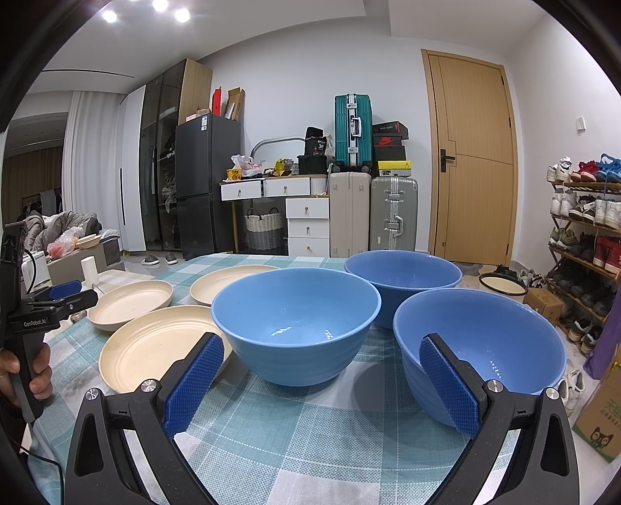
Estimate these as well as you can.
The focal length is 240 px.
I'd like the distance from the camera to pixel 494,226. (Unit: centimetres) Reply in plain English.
That's 210 cm.
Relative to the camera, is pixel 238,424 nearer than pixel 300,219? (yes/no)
yes
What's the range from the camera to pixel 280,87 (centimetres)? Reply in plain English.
The depth is 211 cm.
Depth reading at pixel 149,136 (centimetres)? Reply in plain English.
That's 228 cm.
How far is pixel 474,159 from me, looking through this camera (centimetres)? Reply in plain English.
It's roughly 195 cm from the lens.
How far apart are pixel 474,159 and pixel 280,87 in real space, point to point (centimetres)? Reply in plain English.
It comes to 229 cm.
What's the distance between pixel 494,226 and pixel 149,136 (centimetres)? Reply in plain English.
Roughly 452 cm.
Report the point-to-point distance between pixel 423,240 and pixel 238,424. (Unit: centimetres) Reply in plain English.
Best guess: 247 cm.
